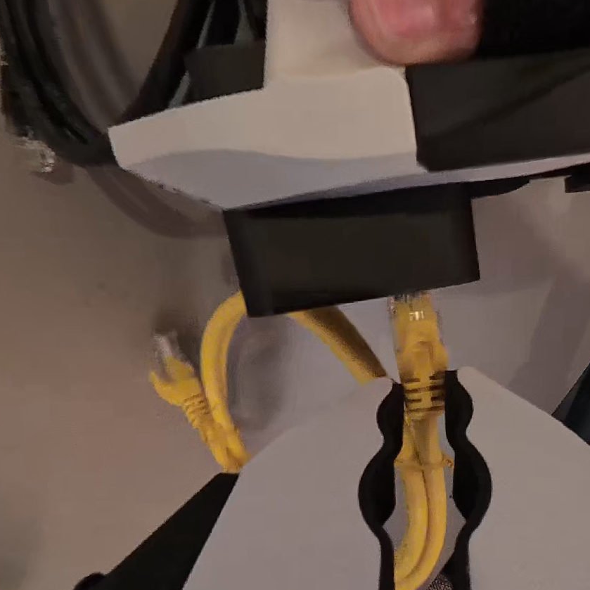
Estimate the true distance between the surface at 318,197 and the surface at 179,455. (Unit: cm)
18.6
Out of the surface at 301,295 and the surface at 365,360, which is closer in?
surface at 301,295
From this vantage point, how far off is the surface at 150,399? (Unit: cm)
26.2
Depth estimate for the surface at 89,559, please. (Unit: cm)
27.5
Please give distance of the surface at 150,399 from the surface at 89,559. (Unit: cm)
8.7
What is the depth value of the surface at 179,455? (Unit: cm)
27.0
